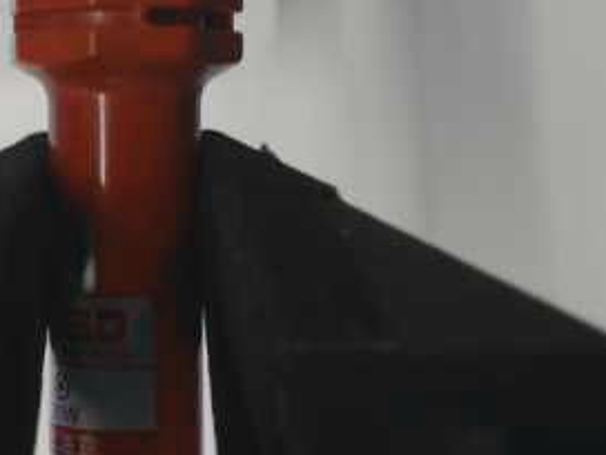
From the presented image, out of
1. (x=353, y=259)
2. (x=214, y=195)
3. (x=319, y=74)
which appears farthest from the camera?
(x=319, y=74)

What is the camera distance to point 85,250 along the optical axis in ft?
0.483

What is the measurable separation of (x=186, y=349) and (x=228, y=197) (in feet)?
0.090

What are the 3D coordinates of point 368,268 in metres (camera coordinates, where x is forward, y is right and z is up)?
(0.102, 0.005, -0.003)

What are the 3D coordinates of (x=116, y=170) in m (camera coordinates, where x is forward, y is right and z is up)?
(0.146, -0.019, 0.006)

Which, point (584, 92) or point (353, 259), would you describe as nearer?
point (353, 259)

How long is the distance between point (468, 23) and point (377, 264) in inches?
5.46

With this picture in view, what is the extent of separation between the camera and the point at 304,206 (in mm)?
119

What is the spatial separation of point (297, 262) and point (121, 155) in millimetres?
46

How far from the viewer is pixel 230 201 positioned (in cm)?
12.6

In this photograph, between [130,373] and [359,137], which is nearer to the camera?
[130,373]

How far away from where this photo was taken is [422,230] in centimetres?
24.6

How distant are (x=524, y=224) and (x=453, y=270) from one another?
5.91 inches

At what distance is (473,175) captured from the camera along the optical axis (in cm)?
24.5

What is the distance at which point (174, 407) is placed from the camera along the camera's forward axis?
0.490ft

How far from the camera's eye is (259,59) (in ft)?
0.745

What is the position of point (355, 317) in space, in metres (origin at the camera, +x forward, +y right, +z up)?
(0.093, 0.003, -0.006)

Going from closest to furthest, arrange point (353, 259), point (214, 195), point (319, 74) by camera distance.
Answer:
1. point (353, 259)
2. point (214, 195)
3. point (319, 74)

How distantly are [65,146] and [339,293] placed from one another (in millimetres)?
58

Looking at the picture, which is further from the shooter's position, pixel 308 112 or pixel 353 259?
pixel 308 112

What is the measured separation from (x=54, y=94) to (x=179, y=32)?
0.054ft

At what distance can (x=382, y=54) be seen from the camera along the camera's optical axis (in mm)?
235

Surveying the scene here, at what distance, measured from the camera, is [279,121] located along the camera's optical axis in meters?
0.235
